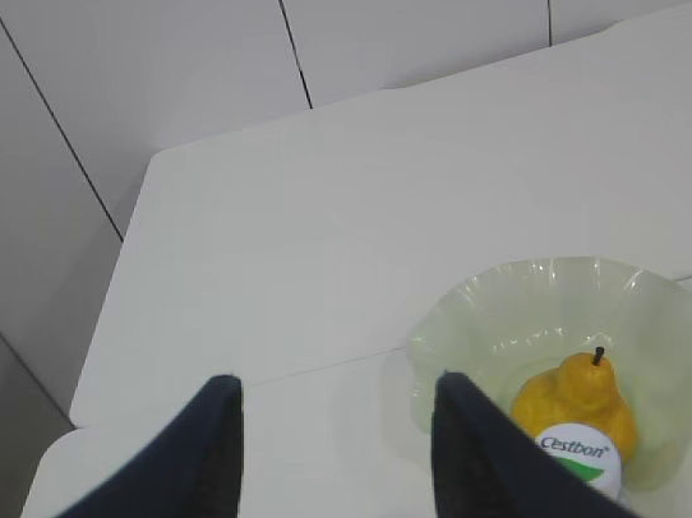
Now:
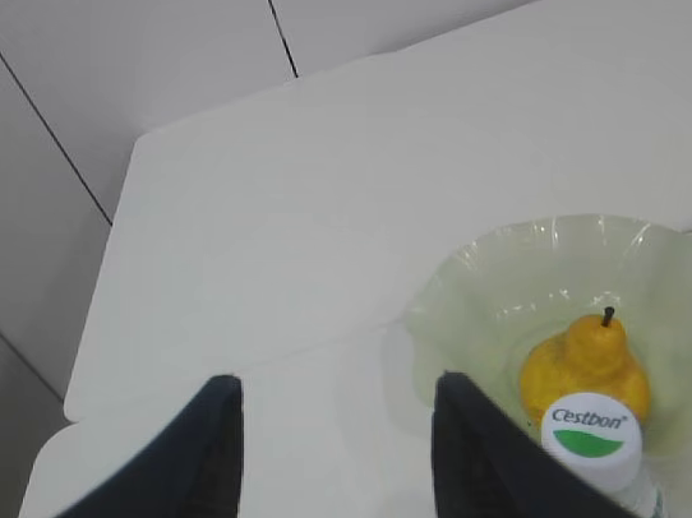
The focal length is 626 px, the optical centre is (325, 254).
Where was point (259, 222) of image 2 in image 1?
[268, 245]
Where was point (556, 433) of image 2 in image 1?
hidden
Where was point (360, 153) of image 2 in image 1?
[369, 184]
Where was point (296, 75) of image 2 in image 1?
[311, 106]
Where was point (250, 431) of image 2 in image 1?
[251, 447]
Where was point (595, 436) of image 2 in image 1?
[579, 463]
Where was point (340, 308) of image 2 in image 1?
[343, 332]
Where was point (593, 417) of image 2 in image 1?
[578, 446]
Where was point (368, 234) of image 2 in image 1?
[373, 262]
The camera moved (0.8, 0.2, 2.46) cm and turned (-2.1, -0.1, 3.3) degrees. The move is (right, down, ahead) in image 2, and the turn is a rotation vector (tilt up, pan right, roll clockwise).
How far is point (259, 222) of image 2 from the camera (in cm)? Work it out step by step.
Same point in image 1: (268, 245)
Lens distortion: small
With the camera's turn undone = (268, 245) rotated by (2.1, 0.1, -3.3) degrees = (268, 225)
Disparity in x = 268 - 259 = 9 px, too small to triangulate
Depth ≈ 71.8 cm
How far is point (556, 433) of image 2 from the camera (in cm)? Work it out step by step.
Same point in image 1: hidden, so can't triangulate
Depth ≈ 21.7 cm
